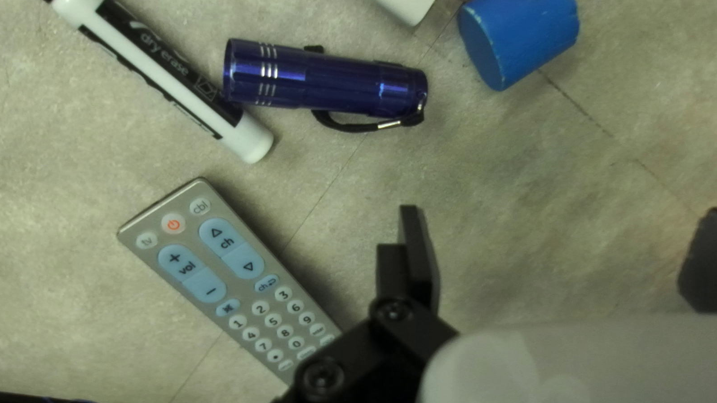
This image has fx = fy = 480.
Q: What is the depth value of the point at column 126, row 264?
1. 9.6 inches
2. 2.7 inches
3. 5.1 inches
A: 1
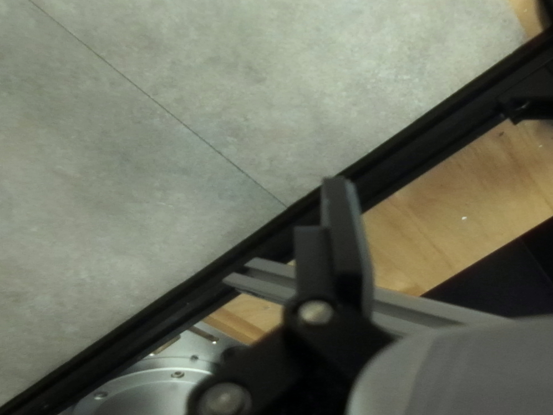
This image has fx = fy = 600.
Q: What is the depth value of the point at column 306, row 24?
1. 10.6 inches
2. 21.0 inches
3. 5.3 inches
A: 1
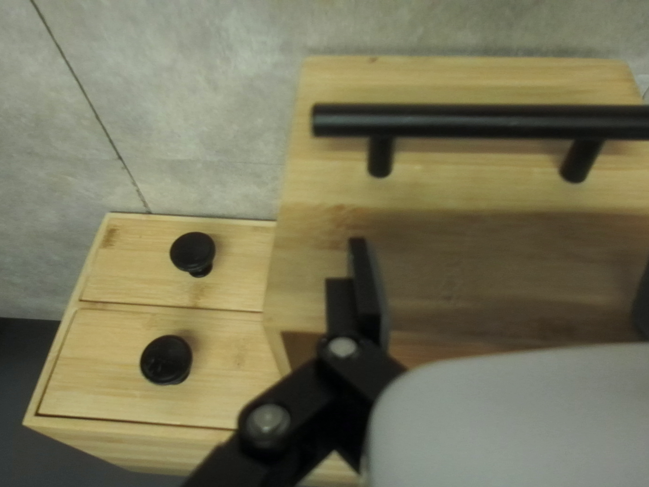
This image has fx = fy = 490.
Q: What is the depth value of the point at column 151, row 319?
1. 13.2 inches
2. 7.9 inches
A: 1
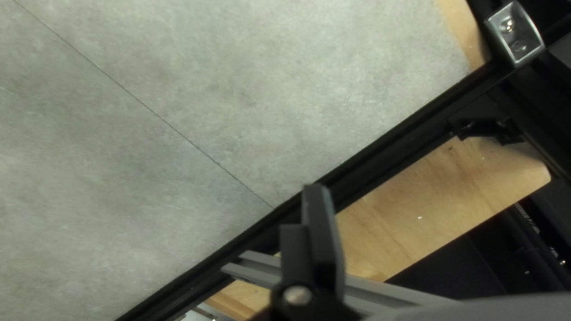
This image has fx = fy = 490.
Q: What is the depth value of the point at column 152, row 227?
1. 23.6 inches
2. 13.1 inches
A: 2
